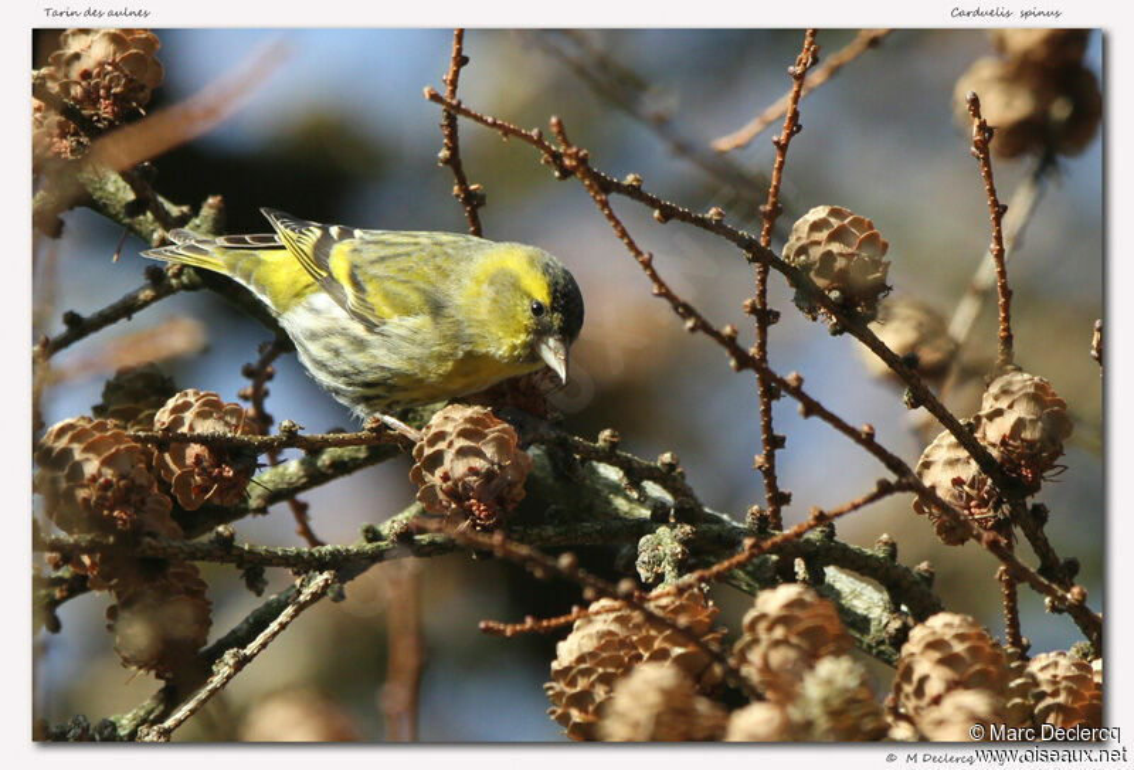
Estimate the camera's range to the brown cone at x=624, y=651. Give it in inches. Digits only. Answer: 14.8
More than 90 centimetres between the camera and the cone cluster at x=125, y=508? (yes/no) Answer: No
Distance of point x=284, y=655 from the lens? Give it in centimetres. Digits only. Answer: 57.8
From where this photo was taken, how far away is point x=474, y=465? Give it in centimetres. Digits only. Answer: 40.0
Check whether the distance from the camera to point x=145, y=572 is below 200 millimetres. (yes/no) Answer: No
